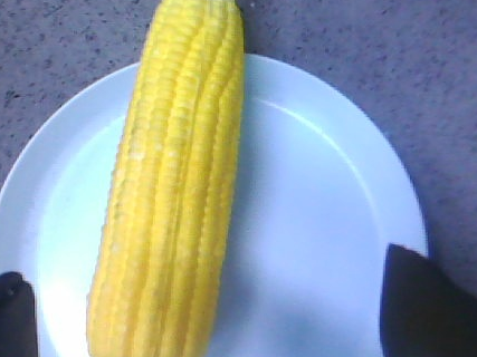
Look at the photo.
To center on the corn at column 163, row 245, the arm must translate left.
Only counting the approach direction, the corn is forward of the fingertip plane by 8 centimeters.
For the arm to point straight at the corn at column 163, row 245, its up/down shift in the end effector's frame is 3 centimeters down.
